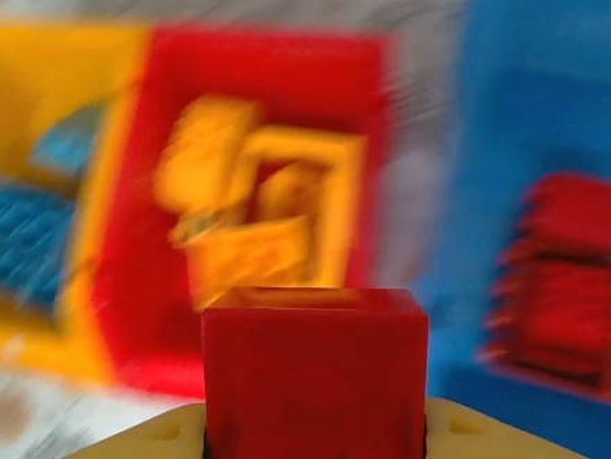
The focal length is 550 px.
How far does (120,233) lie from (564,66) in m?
0.249

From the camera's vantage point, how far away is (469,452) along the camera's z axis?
71 mm

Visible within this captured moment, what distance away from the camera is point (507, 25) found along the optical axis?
10.78 inches

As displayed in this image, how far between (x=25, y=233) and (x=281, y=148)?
0.461ft

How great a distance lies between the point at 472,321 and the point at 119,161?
0.631ft

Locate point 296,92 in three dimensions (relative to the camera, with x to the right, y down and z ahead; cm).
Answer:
(-0.5, -7.2, 28.6)

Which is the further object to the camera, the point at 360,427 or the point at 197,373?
the point at 197,373

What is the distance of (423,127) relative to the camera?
31.3cm

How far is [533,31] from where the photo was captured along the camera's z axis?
0.899ft

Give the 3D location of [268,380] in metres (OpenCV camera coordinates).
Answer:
(-0.005, 0.019, 0.070)

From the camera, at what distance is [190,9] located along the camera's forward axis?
1.161 ft

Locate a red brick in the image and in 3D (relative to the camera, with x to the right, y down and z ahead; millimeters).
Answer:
(314, 427), at (1, 25, 70)

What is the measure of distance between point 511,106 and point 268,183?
5.67 inches

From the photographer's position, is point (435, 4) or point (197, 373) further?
point (435, 4)

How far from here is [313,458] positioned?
7.0 centimetres

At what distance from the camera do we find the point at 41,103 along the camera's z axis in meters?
0.348

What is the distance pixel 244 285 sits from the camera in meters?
0.251

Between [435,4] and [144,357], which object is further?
[435,4]
